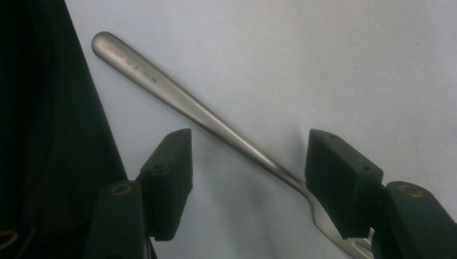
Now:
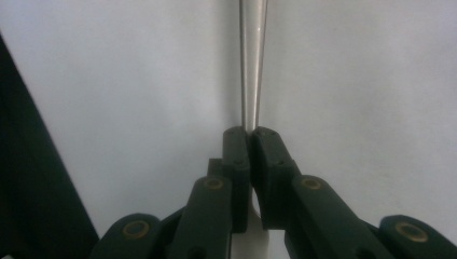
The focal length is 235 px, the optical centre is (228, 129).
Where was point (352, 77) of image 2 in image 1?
[436, 93]
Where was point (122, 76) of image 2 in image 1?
[187, 84]
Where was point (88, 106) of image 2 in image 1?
[153, 113]
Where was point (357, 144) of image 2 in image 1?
[437, 169]
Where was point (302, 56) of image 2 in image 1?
[377, 69]
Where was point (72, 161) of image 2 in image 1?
[135, 166]
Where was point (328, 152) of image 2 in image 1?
[401, 176]
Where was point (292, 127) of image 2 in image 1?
[362, 146]
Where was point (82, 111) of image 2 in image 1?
[147, 118]
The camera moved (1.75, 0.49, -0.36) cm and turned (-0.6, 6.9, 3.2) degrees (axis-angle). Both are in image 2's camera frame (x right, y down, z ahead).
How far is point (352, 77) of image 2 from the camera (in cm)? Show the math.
In image 1: (436, 93)
Lens distortion: small
With the camera's turn undone = (436, 93) rotated by (0.6, -6.9, -3.2) degrees = (388, 84)
Shift in x = 388 - 352 = 36 px
Pixels from centre = 388 - 228 = 160 px
Depth = (focal length * move right - pixels from centre * move ahead) / shift = (235 * 1.75 - 160 * (-0.36)) / 36 = (411.25 - (-57.6)) / 36 = 468.85 / 36 = 13.0 cm
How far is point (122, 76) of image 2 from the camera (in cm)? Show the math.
In image 1: (187, 84)
Lens distortion: small
With the camera's turn undone = (187, 84) rotated by (0.6, -6.9, -3.2) degrees = (154, 83)
Shift in x = 154 - 122 = 32 px
Pixels from centre = 154 - 228 = -74 px
Depth = (focal length * move right - pixels from centre * move ahead) / shift = (235 * 1.75 - (-74) * (-0.36)) / 32 = (411.25 - 26.64) / 32 = 384.61 / 32 = 12.0 cm
